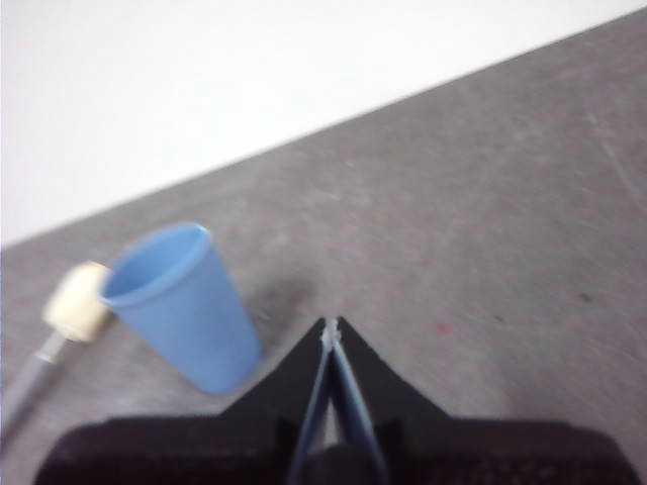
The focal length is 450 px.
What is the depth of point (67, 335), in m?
0.465
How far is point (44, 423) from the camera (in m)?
0.393
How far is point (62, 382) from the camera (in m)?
0.438
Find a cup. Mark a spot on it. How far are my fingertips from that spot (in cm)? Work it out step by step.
Where the fingertips would meet: pixel (331, 328), depth: about 13.4 cm
Cup: pixel (182, 302), depth: about 29.2 cm
Ahead = object depth - fingertip depth = 29.2 - 13.4 = 15.8 cm
Right of the fingertips: about -9.5 cm
Down from the fingertips: about 1.3 cm
Distance = sqrt(ahead^2 + right^2 + down^2) = sqrt(15.8^2 + (-9.5)^2 + 1.3^2) = 18.5 cm
